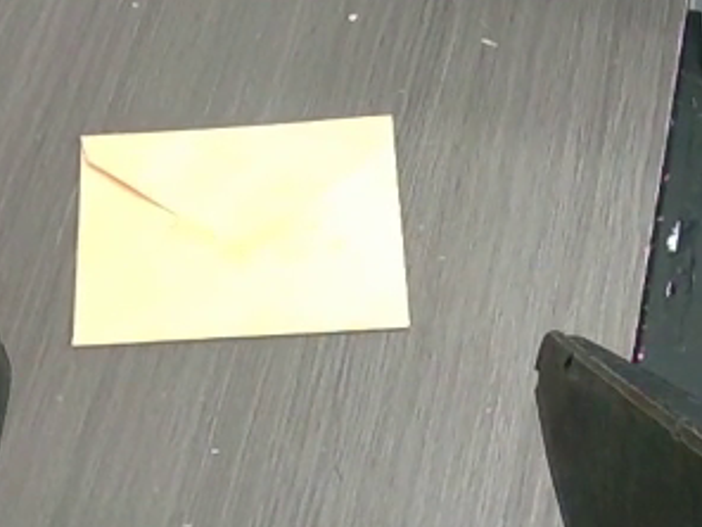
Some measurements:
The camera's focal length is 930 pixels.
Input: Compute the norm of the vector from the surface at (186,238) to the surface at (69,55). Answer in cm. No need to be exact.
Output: Approx. 13cm.
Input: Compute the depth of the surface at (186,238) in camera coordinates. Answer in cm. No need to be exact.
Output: Approx. 45cm.
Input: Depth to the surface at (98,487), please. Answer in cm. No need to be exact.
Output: Approx. 41cm.
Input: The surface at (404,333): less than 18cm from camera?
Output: No.
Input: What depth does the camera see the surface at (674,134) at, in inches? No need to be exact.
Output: Approx. 18in.
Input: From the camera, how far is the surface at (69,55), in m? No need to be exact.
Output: Approx. 0.49m.
